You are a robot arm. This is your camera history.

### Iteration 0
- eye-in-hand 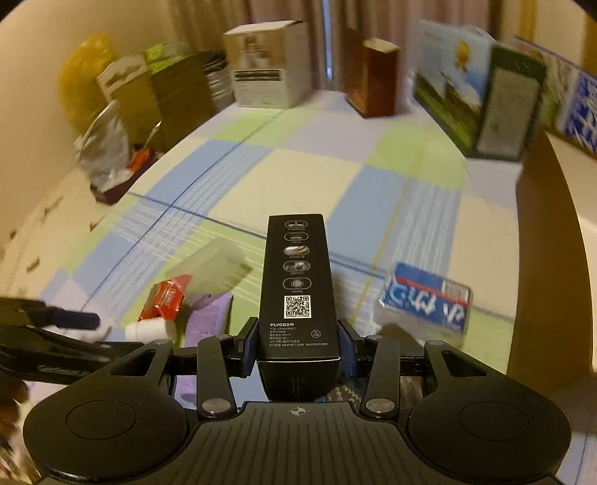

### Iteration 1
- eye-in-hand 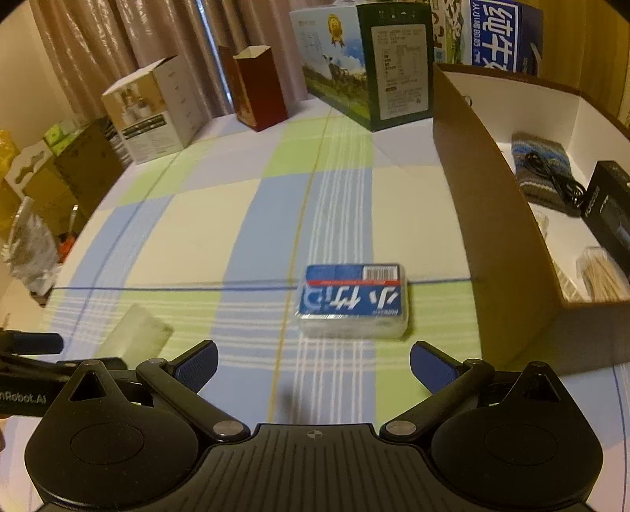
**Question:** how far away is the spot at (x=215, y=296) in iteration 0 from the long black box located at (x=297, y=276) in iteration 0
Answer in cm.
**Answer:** Around 14.0 centimeters

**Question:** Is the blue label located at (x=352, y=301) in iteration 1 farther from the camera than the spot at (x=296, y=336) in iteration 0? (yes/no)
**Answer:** Yes

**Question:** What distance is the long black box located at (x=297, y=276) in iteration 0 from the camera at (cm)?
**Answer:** Around 15.0 centimeters

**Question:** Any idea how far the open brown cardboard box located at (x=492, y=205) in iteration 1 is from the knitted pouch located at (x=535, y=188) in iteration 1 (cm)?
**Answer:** Around 16.3 centimeters

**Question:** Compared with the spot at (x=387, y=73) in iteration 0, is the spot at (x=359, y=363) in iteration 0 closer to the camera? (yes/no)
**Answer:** Yes

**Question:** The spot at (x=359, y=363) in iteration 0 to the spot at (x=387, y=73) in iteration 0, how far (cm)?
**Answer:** Around 47.2 centimeters

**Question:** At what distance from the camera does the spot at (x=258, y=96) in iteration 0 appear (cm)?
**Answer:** Around 49.9 centimeters

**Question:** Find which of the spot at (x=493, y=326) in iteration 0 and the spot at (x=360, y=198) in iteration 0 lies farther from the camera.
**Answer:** The spot at (x=360, y=198) in iteration 0

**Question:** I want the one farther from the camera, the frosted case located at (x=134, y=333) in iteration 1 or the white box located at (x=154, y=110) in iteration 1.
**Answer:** The white box

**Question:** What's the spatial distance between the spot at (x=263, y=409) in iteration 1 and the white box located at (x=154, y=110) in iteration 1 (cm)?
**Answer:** Around 51.8 centimeters

